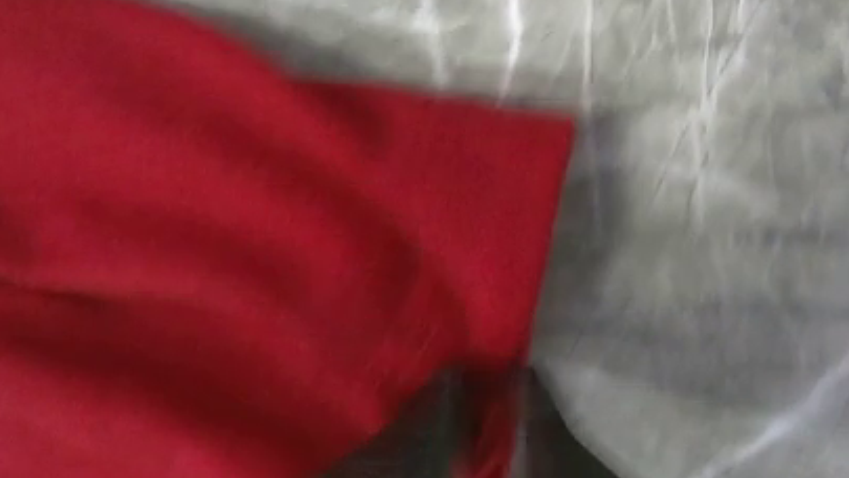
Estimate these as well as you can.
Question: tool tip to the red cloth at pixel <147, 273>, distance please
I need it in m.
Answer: 0.072 metres

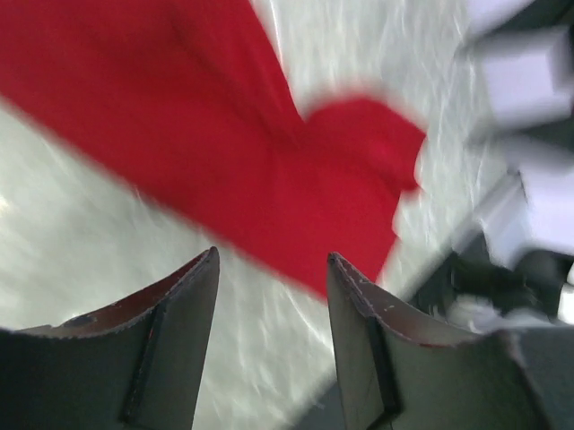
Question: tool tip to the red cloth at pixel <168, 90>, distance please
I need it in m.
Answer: 0.217 metres

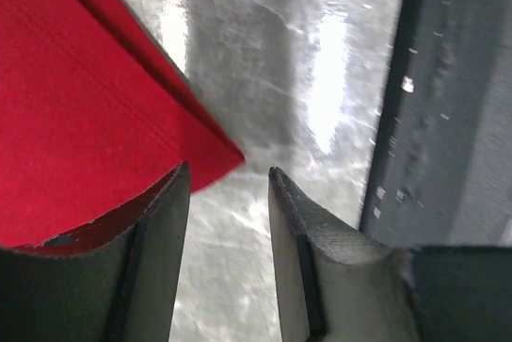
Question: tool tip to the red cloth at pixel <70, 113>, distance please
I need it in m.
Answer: 0.074 metres

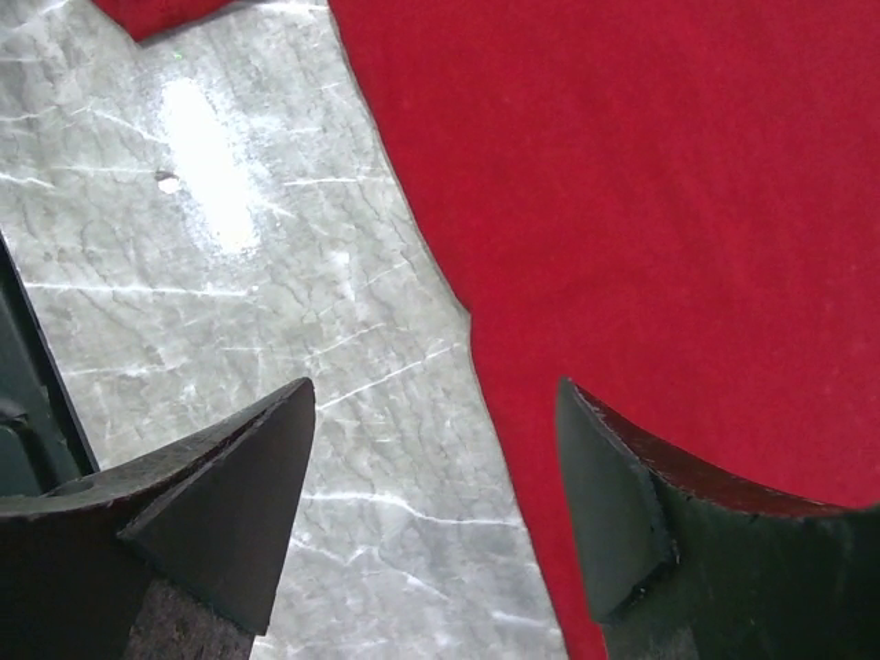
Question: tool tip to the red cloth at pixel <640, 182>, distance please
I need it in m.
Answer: 0.158 metres

